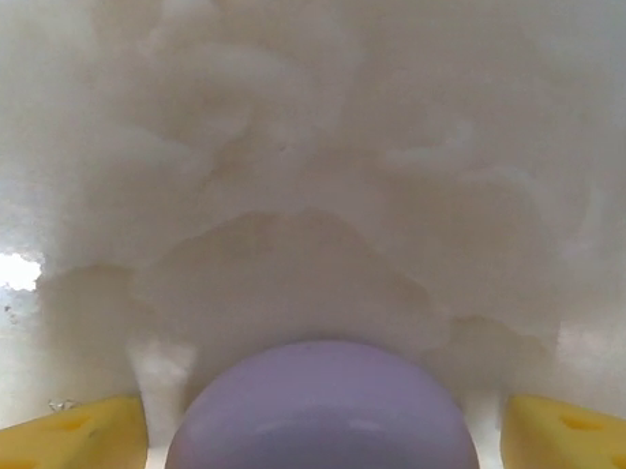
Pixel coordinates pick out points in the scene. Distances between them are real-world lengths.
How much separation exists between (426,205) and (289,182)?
0.068ft

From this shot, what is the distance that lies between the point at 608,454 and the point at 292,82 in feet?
0.213

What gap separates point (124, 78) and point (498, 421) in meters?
0.084

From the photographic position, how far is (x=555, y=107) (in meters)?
0.075

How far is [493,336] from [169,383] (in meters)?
0.054

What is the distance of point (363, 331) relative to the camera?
0.289 ft

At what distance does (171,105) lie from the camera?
0.073 meters

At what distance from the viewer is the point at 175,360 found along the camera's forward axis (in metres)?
0.089

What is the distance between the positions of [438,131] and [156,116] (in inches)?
1.56

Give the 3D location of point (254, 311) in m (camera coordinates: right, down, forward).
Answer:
(-0.009, 0.012, 0.086)

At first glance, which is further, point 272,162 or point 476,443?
point 476,443

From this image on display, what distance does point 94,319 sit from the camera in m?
0.085

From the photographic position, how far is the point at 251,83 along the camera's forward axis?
2.85 inches

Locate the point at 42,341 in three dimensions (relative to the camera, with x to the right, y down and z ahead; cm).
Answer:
(-4.3, 1.7, 8.7)

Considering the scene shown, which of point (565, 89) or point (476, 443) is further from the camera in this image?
point (476, 443)

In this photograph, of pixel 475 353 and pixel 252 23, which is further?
pixel 475 353

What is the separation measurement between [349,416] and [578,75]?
0.187ft

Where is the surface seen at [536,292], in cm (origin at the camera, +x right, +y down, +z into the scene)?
(3.6, 0.9, 8.6)

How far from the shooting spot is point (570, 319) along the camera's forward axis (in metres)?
0.088

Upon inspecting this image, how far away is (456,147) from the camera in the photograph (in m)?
0.077

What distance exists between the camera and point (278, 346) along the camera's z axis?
88mm
